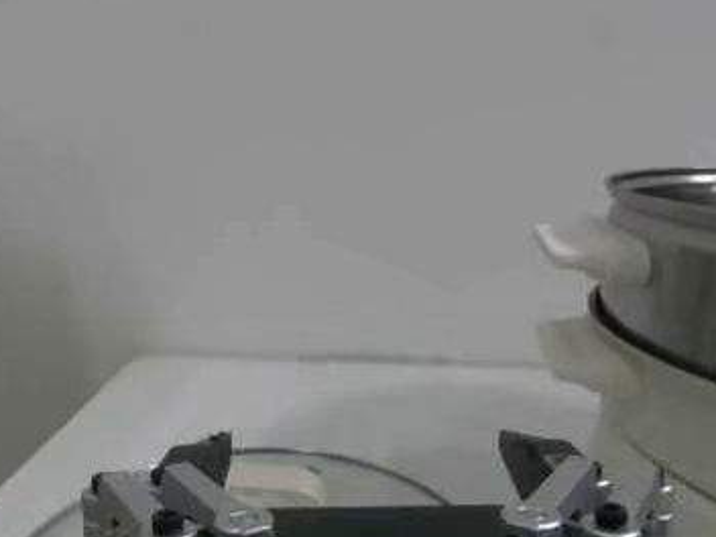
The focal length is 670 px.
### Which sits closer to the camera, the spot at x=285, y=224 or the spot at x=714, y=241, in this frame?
spot at x=714, y=241

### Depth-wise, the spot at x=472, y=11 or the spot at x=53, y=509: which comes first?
spot at x=53, y=509

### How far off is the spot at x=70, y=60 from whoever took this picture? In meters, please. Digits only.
0.640

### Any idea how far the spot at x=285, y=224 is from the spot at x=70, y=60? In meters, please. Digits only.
0.262

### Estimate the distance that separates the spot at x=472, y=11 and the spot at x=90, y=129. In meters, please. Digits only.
0.384

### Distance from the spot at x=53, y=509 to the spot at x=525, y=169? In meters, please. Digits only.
0.494

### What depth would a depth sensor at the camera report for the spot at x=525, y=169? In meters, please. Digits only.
0.650

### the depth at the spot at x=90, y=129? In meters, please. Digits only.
0.656

